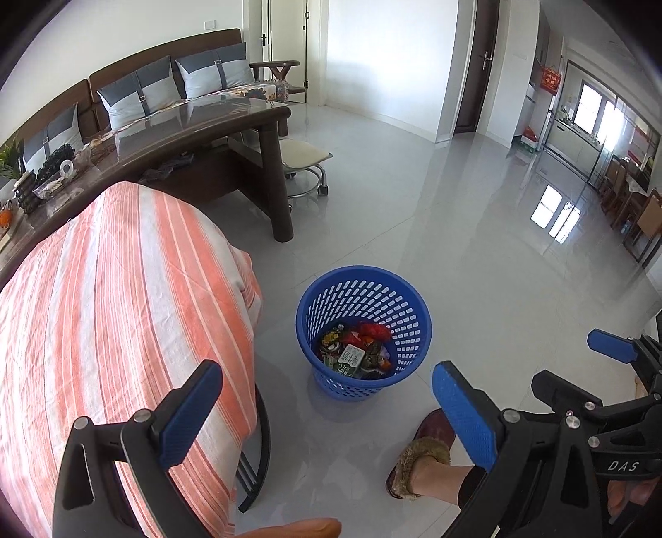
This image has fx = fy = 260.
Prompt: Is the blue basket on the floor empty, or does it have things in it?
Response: It has some colourful items in the bottom.

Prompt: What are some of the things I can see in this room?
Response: Sofa with cushions, dark table, striped cloth, blue basket, wheeled stool, chairs

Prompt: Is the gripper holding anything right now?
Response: No, nothing

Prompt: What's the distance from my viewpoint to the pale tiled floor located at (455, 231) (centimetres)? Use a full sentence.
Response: The pale tiled floor located at (455, 231) has a depth from the camera of 102.2 cm.

